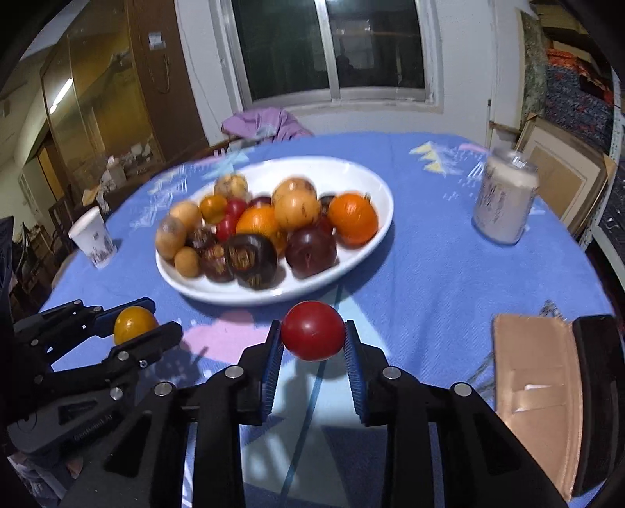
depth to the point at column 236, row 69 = 101.3 centimeters
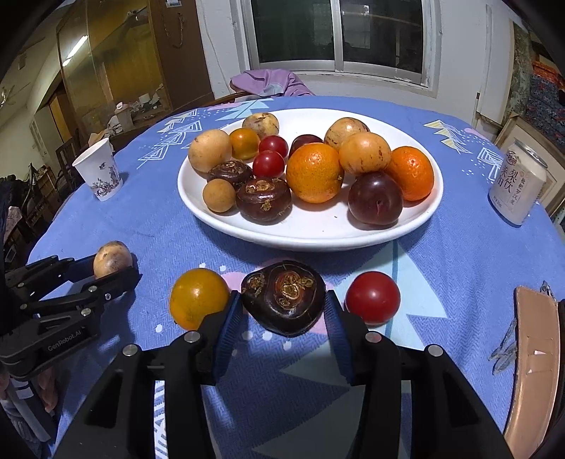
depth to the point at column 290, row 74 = 78.2 centimeters
